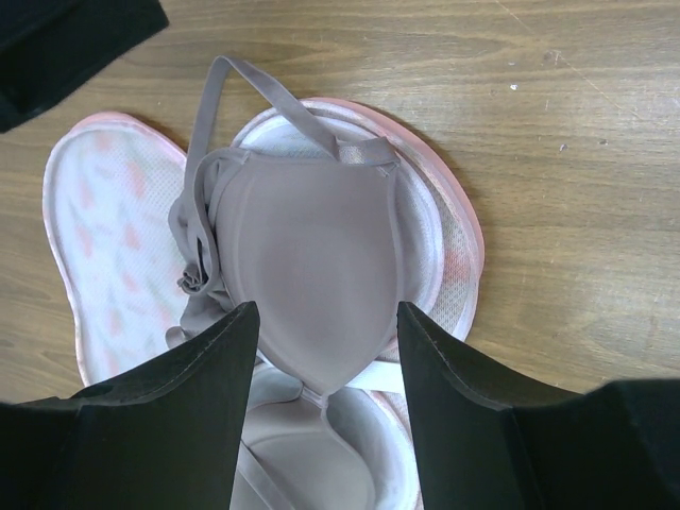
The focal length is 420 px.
the strap at <249, 466> lateral offset from jaws:
5.7 cm left
